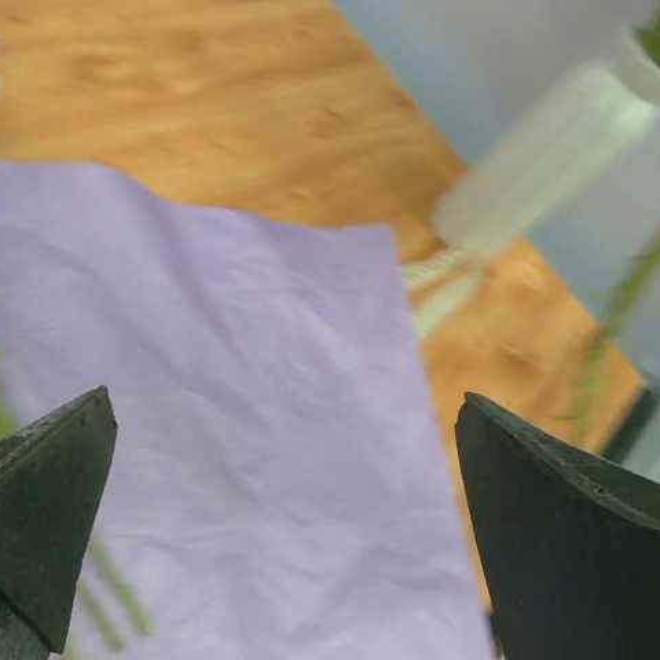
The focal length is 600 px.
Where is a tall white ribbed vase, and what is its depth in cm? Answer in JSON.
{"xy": [598, 110], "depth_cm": 47.1}
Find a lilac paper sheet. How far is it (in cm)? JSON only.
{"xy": [278, 528], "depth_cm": 39.8}
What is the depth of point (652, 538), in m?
0.070
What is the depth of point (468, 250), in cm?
60.7
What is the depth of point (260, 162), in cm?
55.5
